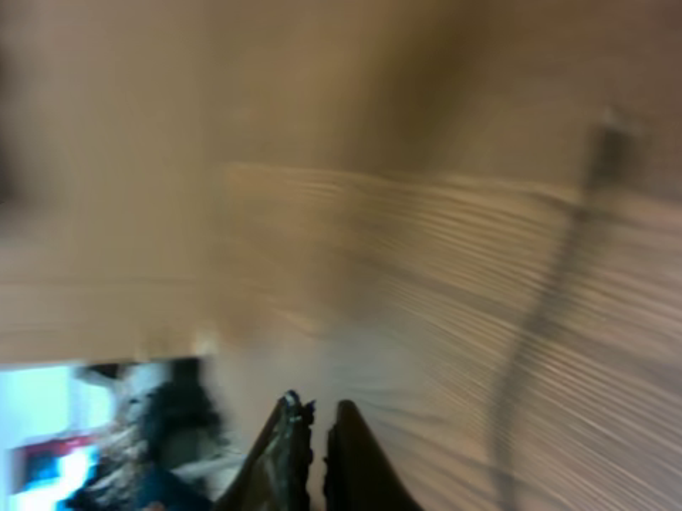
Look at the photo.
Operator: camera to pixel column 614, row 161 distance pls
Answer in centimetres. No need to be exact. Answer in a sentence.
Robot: It's 22 centimeters away.
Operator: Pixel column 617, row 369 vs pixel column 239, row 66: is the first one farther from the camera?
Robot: no
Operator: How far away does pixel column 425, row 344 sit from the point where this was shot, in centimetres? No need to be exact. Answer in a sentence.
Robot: I'd say 34 centimeters.
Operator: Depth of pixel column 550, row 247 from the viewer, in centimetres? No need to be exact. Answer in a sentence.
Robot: Its depth is about 25 centimeters.
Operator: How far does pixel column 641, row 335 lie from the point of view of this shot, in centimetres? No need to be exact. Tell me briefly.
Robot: Looks like 21 centimeters.
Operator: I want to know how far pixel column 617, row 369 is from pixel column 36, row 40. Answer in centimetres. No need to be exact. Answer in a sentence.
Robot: That's roughly 84 centimeters.
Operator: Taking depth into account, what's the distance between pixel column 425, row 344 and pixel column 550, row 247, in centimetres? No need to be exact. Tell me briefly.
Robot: Around 12 centimeters, point to point.
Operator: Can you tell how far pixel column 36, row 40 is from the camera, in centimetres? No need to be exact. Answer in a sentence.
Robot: That's 68 centimeters.
